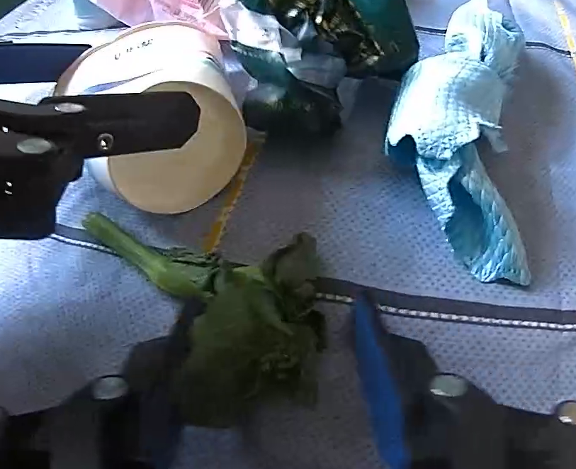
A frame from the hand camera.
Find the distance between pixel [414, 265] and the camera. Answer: 5.5 in
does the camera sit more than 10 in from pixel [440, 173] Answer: no
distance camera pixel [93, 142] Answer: 4.0 in
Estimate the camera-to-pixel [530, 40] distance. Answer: 8.2 in
